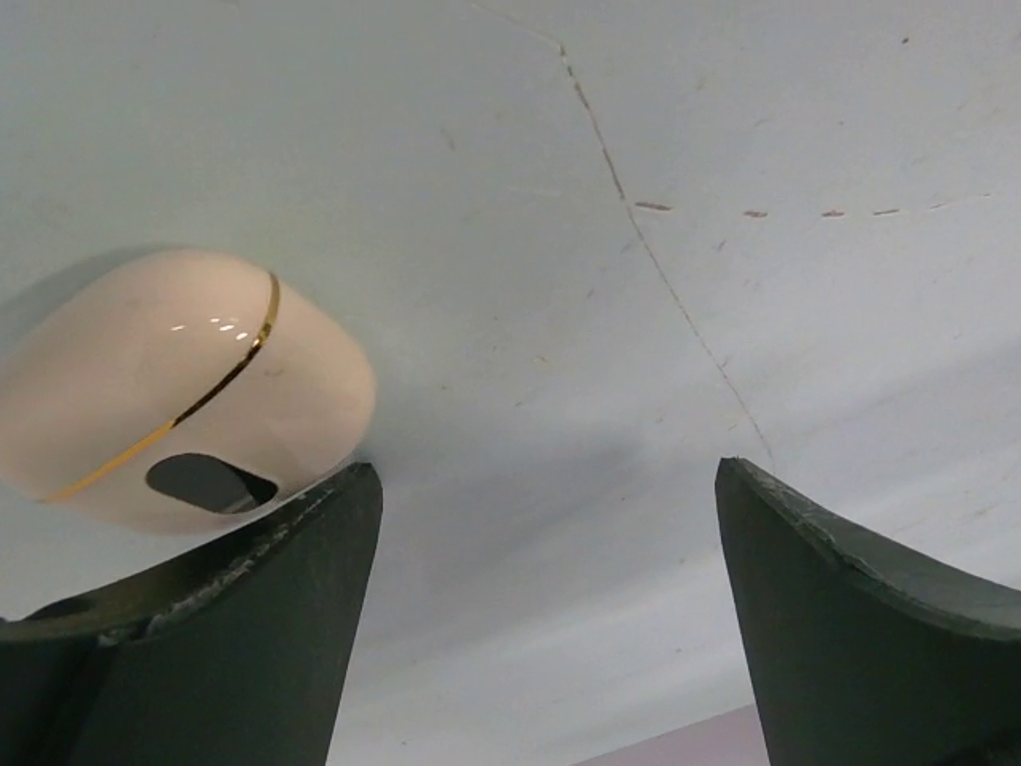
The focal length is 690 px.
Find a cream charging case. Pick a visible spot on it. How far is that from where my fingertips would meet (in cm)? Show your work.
Where the fingertips would meet: at (546, 472), depth ≈ 14.9 cm
Cream charging case: at (174, 406), depth ≈ 9.2 cm
Forward = object depth - fingertip depth = 9.2 - 14.9 = -5.7 cm
Right of the fingertips ≈ -5.0 cm
Down from the fingertips ≈ -1.6 cm
Straight-line distance = sqrt(forward^2 + right^2 + down^2) = sqrt((-5.7)^2 + (-5.0)^2 + (-1.6)^2) = 7.7 cm
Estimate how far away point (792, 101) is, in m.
0.103
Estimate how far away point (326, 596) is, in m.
0.113
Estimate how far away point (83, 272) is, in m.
0.098
